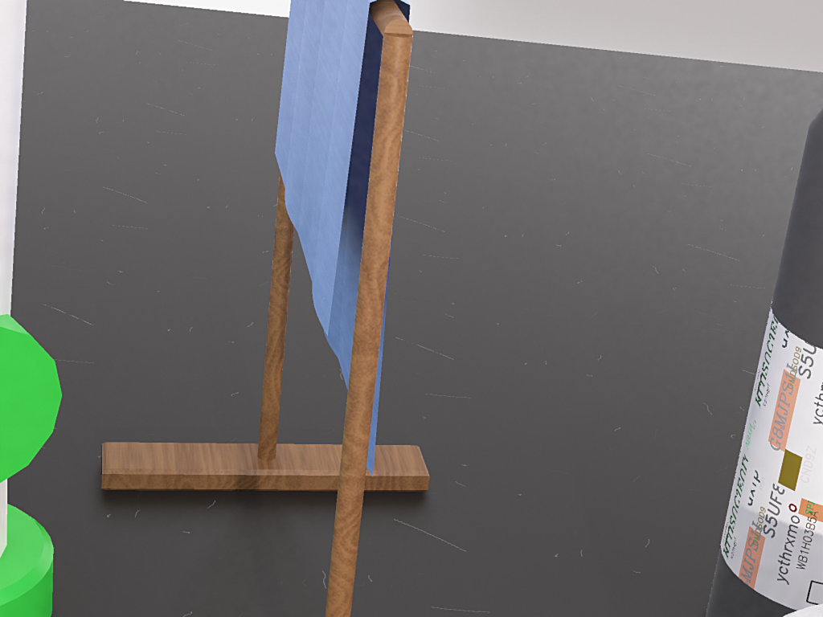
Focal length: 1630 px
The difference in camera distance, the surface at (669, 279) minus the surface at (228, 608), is 16 inches.
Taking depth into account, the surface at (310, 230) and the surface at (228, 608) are 8 inches apart.
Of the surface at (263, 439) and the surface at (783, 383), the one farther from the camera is the surface at (263, 439).
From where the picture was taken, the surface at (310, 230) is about 24 inches away.
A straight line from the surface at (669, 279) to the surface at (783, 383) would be 18 inches long.
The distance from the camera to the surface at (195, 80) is 57 inches.
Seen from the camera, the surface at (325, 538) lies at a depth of 30 inches.
